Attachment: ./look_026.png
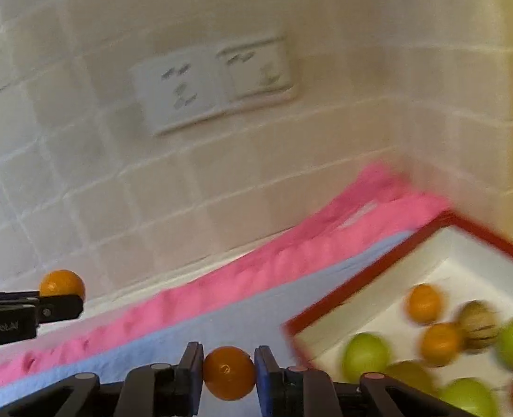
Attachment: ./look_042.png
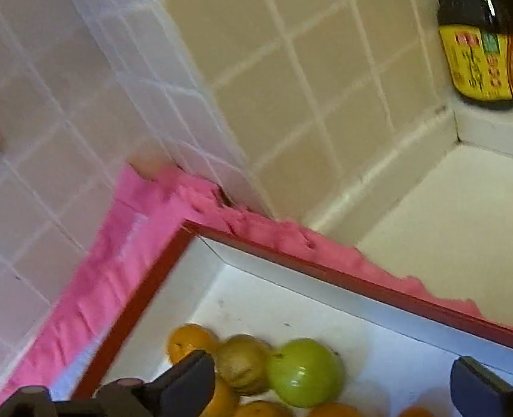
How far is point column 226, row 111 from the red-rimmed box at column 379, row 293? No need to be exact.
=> 17 cm
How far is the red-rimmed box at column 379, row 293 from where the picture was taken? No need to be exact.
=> 26 cm
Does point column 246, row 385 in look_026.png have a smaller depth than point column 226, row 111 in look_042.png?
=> Yes
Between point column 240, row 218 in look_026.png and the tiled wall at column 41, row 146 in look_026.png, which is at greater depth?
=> Point column 240, row 218 in look_026.png
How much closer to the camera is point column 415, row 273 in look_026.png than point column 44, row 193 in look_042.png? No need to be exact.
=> 10 cm
